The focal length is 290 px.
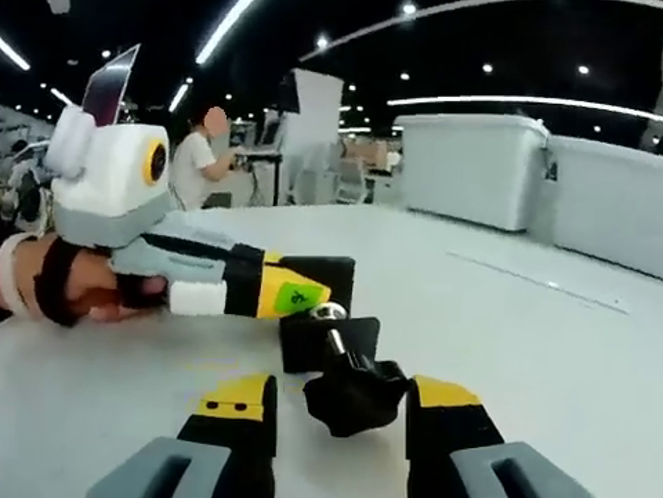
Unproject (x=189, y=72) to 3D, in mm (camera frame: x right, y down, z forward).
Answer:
(-2421, -2924, 3825)

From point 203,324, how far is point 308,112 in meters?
4.362

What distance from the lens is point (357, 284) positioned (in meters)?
0.282

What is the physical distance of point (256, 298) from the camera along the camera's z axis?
0.512 feet

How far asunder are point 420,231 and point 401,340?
39.0 centimetres

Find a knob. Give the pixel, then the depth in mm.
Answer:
[355,396], 88 mm

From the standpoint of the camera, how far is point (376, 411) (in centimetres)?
8.7

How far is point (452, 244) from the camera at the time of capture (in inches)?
18.45

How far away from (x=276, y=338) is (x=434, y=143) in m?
0.703

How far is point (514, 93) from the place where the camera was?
3.385 meters

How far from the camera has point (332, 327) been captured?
0.475 ft

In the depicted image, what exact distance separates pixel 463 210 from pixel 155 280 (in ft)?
2.368

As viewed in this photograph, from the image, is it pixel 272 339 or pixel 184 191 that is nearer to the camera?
pixel 272 339

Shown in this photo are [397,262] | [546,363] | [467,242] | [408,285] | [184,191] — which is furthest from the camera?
[184,191]

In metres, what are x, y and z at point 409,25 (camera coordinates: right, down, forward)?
(1.002, -2.925, 2.902)

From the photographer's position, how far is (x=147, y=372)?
0.419ft

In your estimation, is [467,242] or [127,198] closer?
[127,198]

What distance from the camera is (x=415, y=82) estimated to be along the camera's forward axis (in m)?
4.267

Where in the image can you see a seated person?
(206,154)
